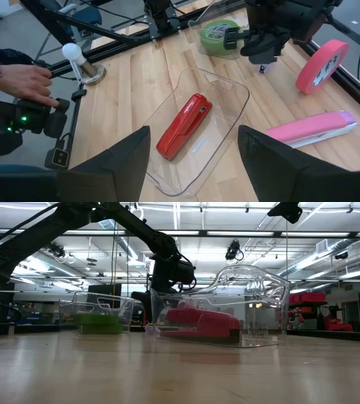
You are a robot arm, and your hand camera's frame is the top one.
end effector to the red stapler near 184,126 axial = 0.274 m
